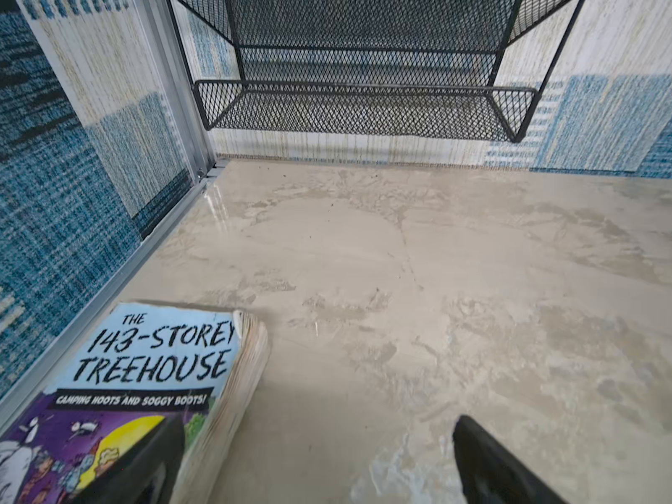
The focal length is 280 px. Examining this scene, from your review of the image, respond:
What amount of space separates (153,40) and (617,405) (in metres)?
0.541

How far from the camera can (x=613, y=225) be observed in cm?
27.4

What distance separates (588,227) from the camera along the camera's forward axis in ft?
0.899

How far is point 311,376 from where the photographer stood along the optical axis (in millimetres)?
186

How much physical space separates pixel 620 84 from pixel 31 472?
23.67 inches

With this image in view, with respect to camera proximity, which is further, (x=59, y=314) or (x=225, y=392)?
(x=59, y=314)

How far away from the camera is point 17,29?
8.52 inches

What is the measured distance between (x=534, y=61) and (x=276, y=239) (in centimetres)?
36.1

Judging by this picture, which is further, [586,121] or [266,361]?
[586,121]

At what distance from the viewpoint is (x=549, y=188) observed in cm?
31.6

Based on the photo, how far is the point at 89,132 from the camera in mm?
285

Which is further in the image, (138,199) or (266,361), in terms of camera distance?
(138,199)

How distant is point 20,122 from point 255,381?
28.7 centimetres

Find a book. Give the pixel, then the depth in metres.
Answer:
(140,392), 0.153 metres

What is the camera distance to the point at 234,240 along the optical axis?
27.0 centimetres

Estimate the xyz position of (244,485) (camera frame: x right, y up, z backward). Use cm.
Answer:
(-4.9, -11.6, -15.0)

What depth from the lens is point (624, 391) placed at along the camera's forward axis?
18.0 cm

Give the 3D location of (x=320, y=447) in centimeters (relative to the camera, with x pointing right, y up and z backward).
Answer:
(-0.9, -10.3, -16.1)
